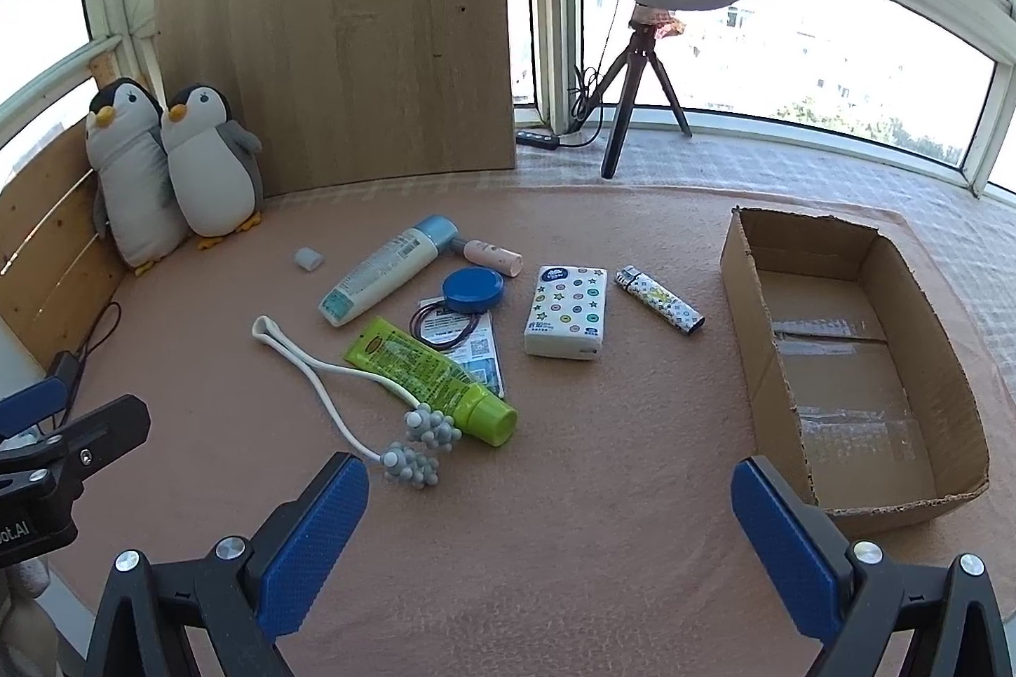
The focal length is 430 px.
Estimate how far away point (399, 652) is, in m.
0.185
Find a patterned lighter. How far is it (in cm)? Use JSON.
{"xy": [659, 300], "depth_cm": 34.1}
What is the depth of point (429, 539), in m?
0.233
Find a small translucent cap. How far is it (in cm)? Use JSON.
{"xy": [307, 258], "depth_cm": 40.0}
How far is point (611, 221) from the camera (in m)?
0.429
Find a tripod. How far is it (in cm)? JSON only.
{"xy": [652, 22], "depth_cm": 38.9}
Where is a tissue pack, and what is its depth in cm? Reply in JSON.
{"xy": [568, 312], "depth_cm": 31.0}
